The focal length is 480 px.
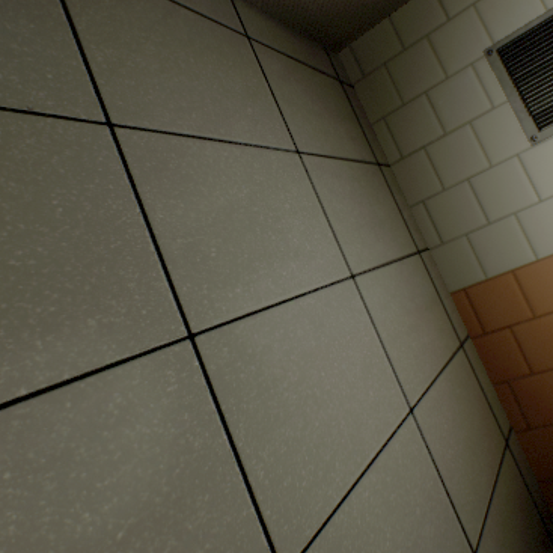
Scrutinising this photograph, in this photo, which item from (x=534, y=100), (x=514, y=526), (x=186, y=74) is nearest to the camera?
(x=186, y=74)

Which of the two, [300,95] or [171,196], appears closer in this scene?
[171,196]

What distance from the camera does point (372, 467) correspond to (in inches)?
52.2

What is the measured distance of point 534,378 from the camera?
232cm

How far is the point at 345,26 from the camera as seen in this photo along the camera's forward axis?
2.33 m

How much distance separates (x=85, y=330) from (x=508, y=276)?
6.83 feet

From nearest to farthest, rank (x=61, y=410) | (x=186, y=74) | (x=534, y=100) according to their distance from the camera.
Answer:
(x=61, y=410) < (x=186, y=74) < (x=534, y=100)

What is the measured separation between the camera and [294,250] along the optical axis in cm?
144

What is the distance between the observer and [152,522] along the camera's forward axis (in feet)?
2.62

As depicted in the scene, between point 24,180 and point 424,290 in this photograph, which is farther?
point 424,290

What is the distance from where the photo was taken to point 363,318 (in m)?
1.62

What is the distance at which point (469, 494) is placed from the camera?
173 cm

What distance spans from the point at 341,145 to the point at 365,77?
0.71 metres

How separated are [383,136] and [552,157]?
2.73ft

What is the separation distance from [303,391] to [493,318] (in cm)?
155

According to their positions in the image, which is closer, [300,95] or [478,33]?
[300,95]

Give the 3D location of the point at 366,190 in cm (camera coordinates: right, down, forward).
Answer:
(41, -39, 211)

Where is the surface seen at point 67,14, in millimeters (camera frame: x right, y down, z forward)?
(-466, -588, 1062)

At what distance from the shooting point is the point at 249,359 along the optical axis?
1.11 m

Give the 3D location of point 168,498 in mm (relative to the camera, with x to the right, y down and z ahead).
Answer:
(-176, 360, 832)

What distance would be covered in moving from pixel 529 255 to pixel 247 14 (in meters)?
1.67

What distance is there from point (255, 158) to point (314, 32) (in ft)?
3.93

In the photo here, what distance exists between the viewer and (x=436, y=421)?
175cm
